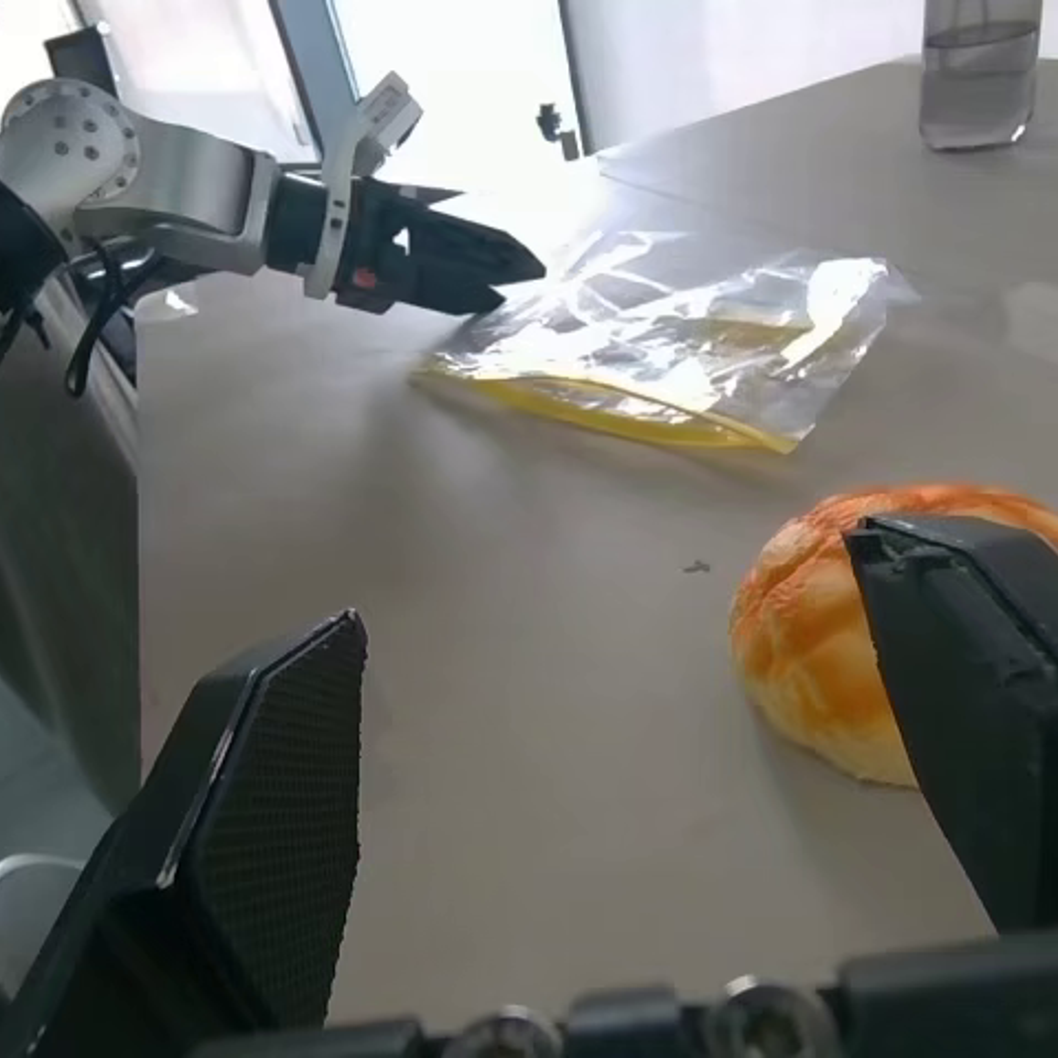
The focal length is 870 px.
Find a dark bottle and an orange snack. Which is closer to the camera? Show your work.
Dark bottle: pixel (979, 73), depth ≈ 53.1 cm
Orange snack: pixel (812, 640), depth ≈ 21.0 cm
Comparison: 21.0 < 53.1
Closer to the camera: orange snack
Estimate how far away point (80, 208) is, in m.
0.399
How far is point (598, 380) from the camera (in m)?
0.384
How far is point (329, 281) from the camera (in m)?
0.452
